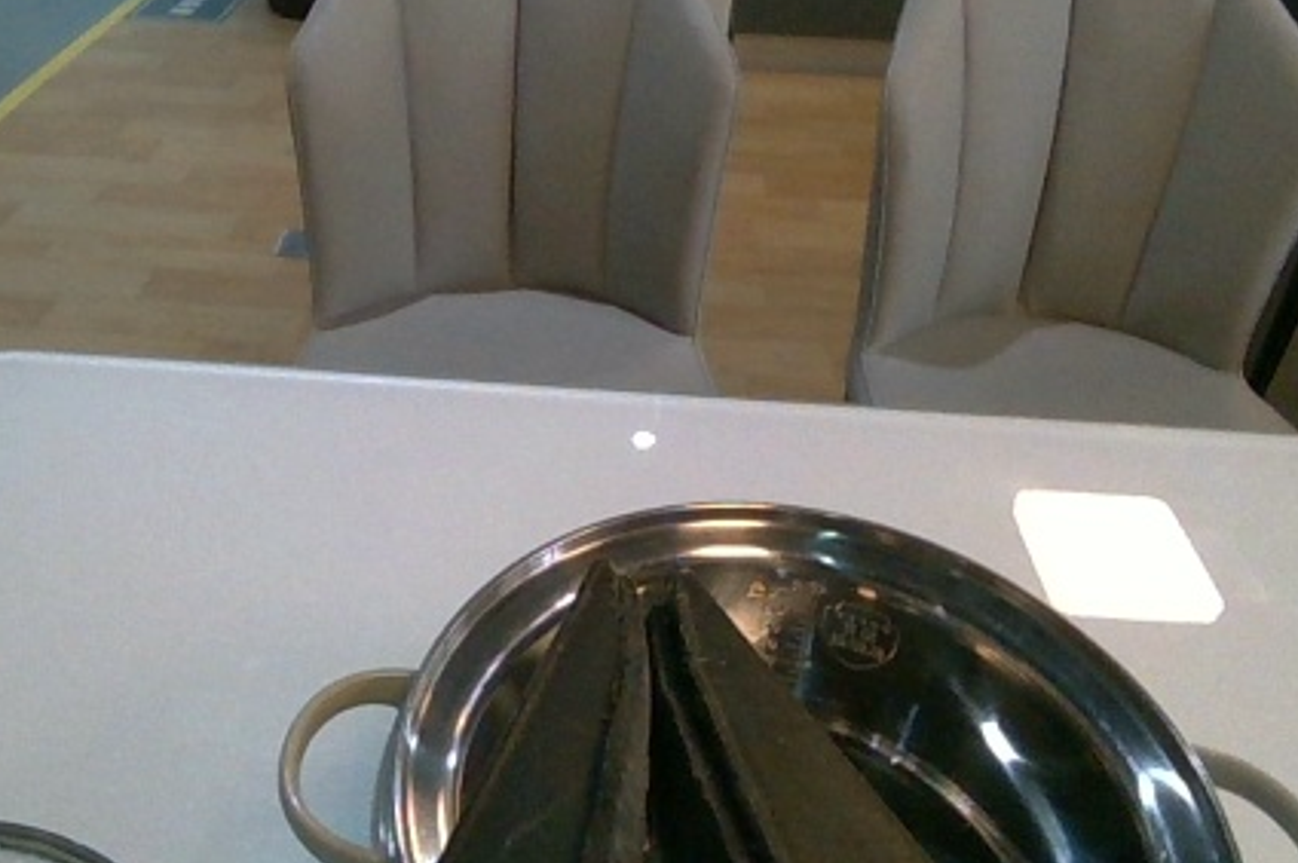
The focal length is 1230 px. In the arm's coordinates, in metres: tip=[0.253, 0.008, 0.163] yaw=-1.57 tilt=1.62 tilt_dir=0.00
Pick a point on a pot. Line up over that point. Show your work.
Pot: pixel (1008, 742)
Where the gripper would land: below the image
Gap right in the image ≈ 0.162 m
Gap up in the image ≈ 0.221 m
Image right, in the arm's axes = (cos(yaw), sin(yaw)) = (cos(-1.57), sin(-1.57)) = (0.001, -1.000)
Image up, in the arm's axes = (-sin(yaw), cos(yaw)) = (1.000, 0.001)
Move = gap right · image right + gap up · image up = 0.162 · (0.001, -1.000) + 0.221 · (1.000, 0.001) = (0.221, -0.162) m
Goal = tip + move = (0.253, 0.008) + (0.221, -0.162) = (0.474, -0.154) m
Distance to move = √(0.221² + (-0.162)²) = 0.274 m
Already lined up (within 0.02 m)? 0.274 ≥ 0.02, so no
